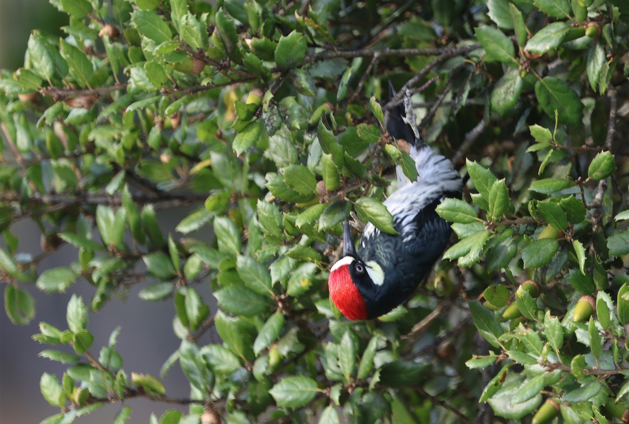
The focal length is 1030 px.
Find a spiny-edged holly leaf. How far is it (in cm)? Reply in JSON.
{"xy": [294, 391], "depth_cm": 81.0}
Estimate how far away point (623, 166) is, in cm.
94.1
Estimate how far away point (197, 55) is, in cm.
75.6
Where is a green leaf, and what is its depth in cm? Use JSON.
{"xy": [241, 300], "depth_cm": 82.8}
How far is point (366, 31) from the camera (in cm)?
100.7
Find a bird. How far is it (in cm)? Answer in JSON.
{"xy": [412, 225], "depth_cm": 80.4}
